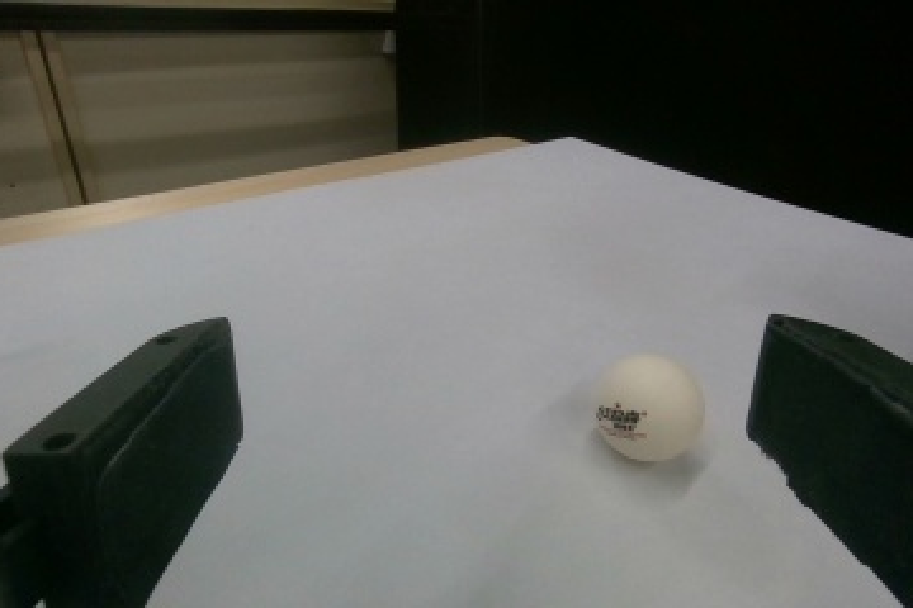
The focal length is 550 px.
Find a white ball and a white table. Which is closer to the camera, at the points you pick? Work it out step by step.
White ball: pixel (653, 406), depth ≈ 18.9 cm
White table: pixel (409, 292), depth ≈ 30.8 cm
Compare the depths: 18.9 < 30.8
Closer to the camera: white ball
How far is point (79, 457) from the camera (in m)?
0.051
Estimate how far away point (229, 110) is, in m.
1.467
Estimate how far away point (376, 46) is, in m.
1.679
